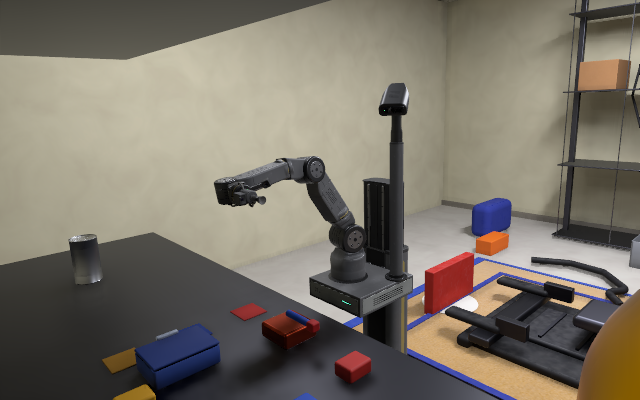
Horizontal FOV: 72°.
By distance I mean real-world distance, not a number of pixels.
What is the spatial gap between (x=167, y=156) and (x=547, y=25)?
187.99 inches

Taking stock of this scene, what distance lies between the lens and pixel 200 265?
190.6 centimetres

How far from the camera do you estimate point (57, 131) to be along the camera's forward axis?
3287 mm

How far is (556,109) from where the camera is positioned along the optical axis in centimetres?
549.3

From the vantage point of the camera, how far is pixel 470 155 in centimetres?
646.9

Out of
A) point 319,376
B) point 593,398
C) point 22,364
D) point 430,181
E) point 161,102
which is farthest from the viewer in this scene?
point 430,181

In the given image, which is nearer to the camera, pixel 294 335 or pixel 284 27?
pixel 294 335

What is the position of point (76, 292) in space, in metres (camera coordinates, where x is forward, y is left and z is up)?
(1.666, 0.926, -0.352)

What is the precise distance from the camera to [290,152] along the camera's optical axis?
479.0 cm

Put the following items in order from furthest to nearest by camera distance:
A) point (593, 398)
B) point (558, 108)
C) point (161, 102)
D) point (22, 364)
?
point (558, 108) → point (161, 102) → point (22, 364) → point (593, 398)

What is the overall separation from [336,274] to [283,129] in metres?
3.17

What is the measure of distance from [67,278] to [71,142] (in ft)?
6.33

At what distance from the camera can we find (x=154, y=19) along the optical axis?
115.7 cm

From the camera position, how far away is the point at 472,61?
6.21 meters

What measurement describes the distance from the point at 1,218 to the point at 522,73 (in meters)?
5.85

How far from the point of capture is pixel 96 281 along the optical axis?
1.76m

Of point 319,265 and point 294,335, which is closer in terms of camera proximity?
point 294,335

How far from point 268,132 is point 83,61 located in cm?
179.5

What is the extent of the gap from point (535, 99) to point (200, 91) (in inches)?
166.48

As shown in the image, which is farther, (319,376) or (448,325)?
(448,325)

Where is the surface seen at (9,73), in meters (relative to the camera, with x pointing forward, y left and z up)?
(3.047, 2.161, 0.880)

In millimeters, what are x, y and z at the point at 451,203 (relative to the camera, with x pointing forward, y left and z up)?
(6811, -2046, -54)

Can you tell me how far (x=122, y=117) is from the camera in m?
3.58
